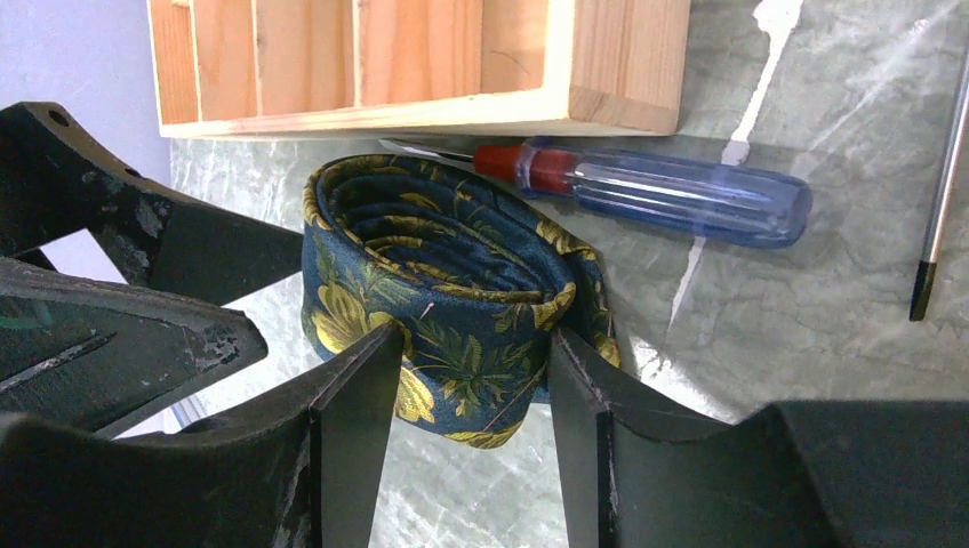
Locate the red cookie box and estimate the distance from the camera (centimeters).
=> I can't find the red cookie box in this picture.
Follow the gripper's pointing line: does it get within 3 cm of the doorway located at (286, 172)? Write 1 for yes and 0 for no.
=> No doorway in view, so I can't say.
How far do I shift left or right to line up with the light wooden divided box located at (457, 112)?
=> 0.3 cm left to line up with the light wooden divided box located at (457, 112).
